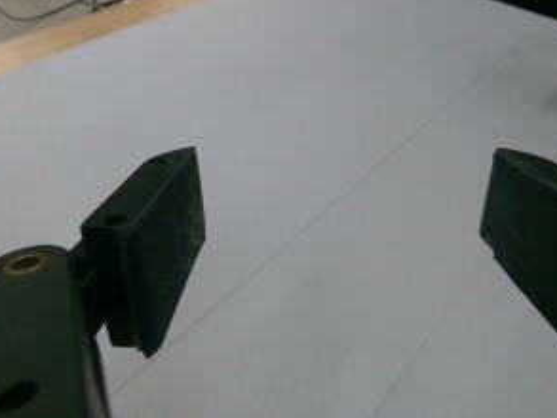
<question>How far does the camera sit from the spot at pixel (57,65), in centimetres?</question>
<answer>approximately 37.5 cm</answer>
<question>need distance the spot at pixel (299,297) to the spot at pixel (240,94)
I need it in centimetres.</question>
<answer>approximately 19.5 cm</answer>
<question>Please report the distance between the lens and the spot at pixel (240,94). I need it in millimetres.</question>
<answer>approximately 344 mm</answer>
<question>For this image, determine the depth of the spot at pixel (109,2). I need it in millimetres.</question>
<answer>approximately 2068 mm</answer>
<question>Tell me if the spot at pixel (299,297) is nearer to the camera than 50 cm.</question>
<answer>yes</answer>
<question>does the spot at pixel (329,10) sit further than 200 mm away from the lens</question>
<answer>yes</answer>
